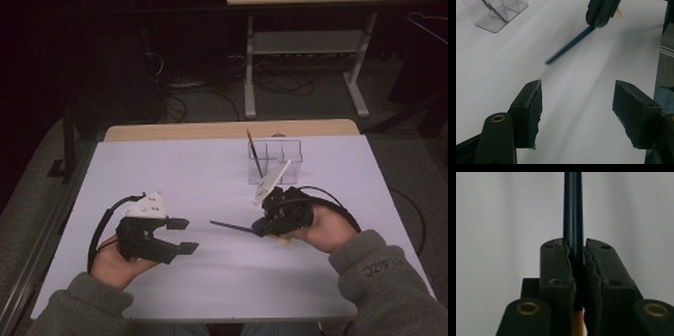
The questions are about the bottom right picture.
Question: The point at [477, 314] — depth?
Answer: about 19.7 cm

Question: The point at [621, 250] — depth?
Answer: about 21.1 cm

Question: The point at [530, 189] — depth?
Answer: about 22.0 cm

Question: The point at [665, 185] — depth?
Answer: about 22.4 cm

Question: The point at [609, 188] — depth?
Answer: about 22.3 cm

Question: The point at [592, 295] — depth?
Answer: about 8.1 cm

